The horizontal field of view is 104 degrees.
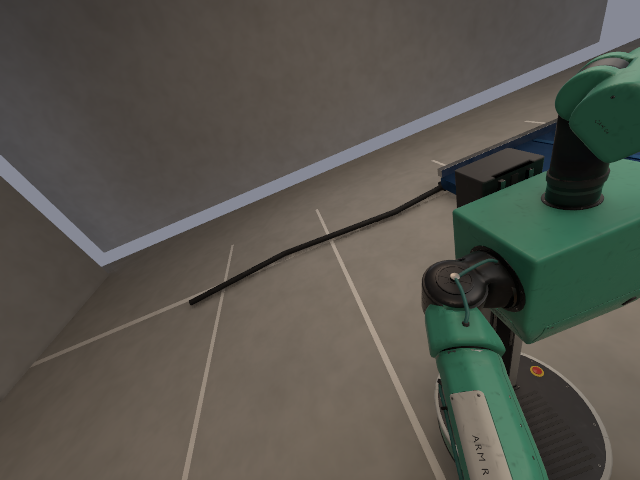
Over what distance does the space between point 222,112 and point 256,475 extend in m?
5.482

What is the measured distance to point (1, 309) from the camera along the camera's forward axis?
303.7cm

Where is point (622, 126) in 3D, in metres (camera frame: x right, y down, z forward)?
(0.359, -0.135, 0.297)

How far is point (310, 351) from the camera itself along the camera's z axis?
1909mm

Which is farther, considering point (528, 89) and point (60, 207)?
point (60, 207)

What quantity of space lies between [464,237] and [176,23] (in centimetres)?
585.1

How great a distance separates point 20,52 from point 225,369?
608.4cm

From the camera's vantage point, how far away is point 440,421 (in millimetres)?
1097

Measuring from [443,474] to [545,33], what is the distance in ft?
26.803

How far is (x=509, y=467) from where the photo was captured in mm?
293

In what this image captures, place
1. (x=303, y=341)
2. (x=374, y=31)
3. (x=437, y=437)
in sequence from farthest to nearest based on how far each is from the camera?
(x=374, y=31), (x=303, y=341), (x=437, y=437)

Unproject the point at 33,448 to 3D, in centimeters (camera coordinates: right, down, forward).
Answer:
(-237.6, 172.9, 208.1)

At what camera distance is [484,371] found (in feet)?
1.190

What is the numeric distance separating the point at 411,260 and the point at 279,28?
15.818ft

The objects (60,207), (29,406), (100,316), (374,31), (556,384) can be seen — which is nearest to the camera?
(556,384)

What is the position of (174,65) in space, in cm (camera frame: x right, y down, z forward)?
(-260.0, -311.9, 448.3)

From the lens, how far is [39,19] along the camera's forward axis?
390.4cm

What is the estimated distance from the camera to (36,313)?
132.06 inches

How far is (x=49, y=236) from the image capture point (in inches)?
153.93

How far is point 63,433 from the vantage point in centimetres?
209.7

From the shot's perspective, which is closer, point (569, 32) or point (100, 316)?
point (100, 316)

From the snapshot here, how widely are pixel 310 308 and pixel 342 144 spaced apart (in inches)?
177.10

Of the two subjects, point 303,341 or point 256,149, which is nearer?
point 303,341
